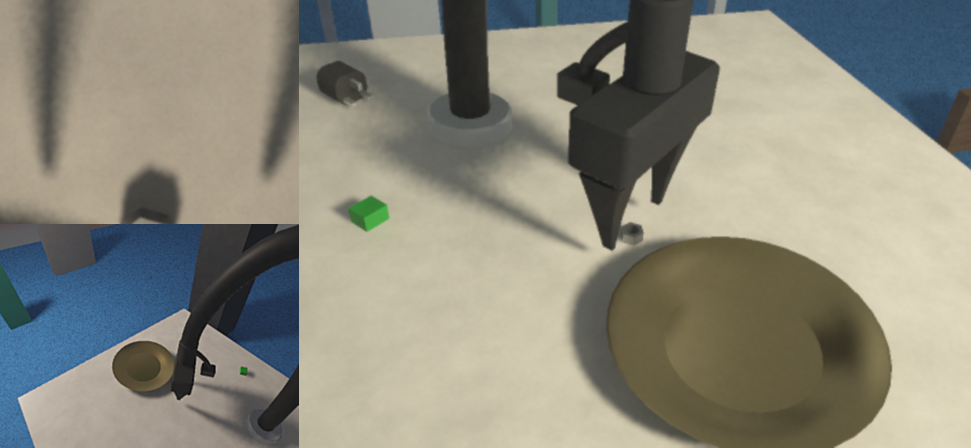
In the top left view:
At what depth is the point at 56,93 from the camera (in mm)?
121

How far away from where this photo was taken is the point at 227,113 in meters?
0.121

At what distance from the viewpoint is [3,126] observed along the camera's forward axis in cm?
12.2

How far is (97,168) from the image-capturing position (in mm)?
124

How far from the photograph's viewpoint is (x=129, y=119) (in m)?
0.121
